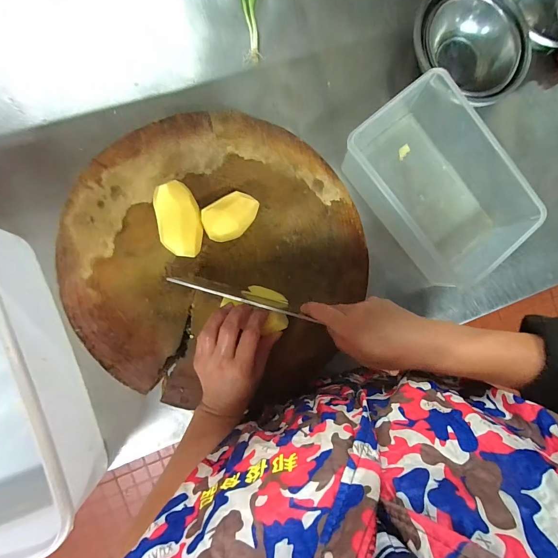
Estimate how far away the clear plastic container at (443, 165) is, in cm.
52.1
